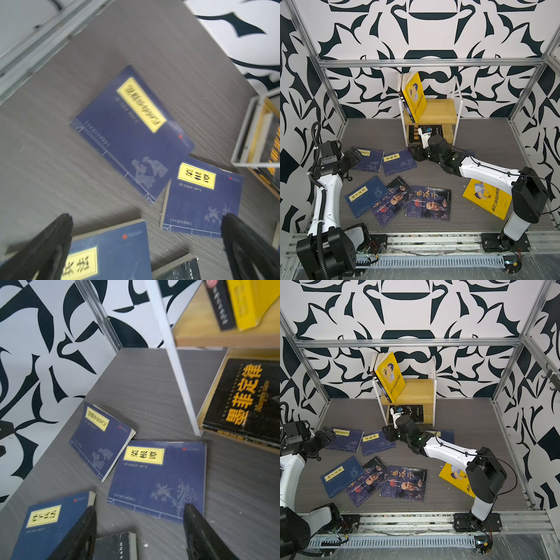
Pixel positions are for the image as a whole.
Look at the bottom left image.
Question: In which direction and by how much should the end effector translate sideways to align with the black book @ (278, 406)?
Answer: Right by 20.9 centimeters

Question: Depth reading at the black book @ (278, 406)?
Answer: Around 23.5 centimeters

